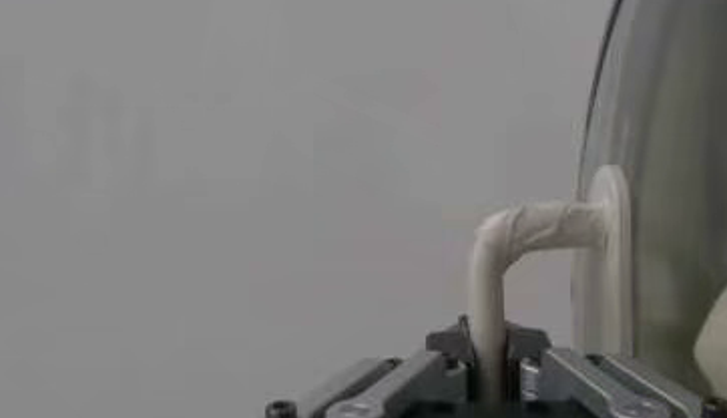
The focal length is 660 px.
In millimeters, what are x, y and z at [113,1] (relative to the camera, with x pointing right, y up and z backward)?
(-193, 162, -534)

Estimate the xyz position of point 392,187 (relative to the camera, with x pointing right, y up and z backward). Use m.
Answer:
(0.024, 0.016, -0.511)

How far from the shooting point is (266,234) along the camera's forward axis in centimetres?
51.2

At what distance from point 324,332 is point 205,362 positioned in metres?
0.088

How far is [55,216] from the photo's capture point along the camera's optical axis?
20.47 inches

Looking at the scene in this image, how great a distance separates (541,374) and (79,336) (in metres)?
0.412

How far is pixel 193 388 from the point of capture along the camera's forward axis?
0.502 meters

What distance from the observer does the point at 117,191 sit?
520mm

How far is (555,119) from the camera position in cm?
51.0

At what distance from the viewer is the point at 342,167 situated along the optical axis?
51.4 centimetres

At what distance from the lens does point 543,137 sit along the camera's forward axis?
0.509 m

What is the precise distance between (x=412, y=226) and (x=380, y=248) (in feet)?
0.097

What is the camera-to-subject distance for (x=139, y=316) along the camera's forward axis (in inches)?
20.06

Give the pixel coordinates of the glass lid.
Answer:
(681, 113)

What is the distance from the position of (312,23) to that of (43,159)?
22.7 cm
